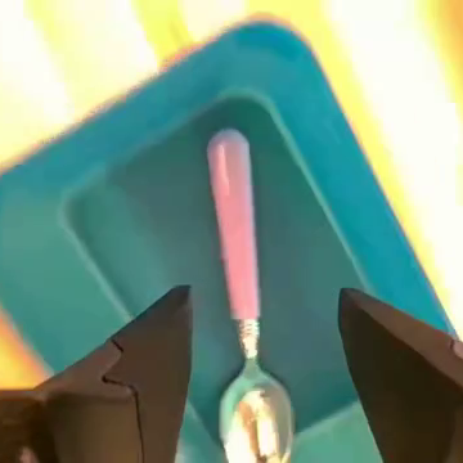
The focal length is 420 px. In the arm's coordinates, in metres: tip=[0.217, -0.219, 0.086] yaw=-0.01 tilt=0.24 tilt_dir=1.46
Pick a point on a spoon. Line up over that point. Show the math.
Spoon: pixel (236, 245)
Where the gripper would land: (254, 246)
Offset right in the image ~ -0.009 m
Offset up in the image ~ 0.001 m
Image right, in the arm's axes = (cos(yaw), sin(yaw)) = (cos(-0.01), sin(-0.01)) = (1.000, -0.010)
Image up, in the arm's axes = (-sin(yaw), cos(yaw)) = (0.010, 1.000)
Move = offset right * image right + offset up * image up = -0.009 * (1.000, -0.010) + 0.001 * (0.010, 1.000) = (-0.009, 0.001) m
Target = tip + move = (0.217, -0.219) + (-0.009, 0.001) = (0.208, -0.218) m
Distance to move = sqrt((-0.009)**2 + 0.001**2) = 0.009 m
Lined up before the move (within 0.02 m)? 0.009 < 0.02, so yes
